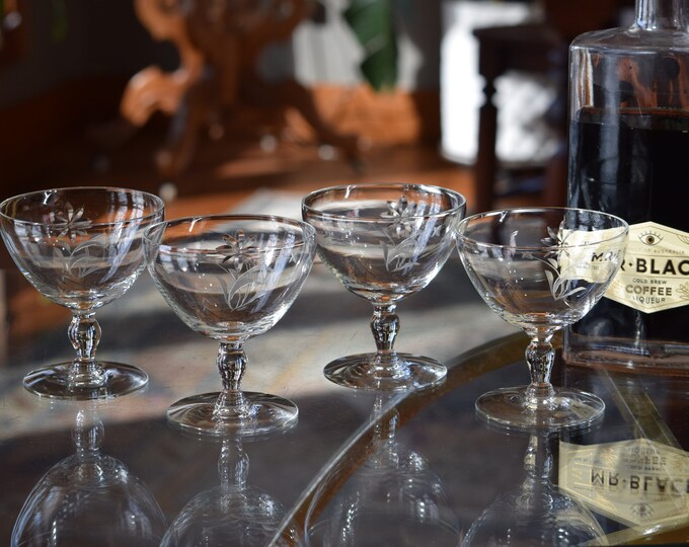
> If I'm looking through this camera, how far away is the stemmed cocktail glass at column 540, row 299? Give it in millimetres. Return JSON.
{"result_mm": 854}
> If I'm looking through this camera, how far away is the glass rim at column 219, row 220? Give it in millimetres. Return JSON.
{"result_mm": 918}
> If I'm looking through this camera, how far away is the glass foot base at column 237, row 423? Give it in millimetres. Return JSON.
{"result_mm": 854}
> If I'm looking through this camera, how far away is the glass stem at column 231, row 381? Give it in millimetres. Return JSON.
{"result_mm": 868}
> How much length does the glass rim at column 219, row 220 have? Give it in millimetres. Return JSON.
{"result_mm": 83}
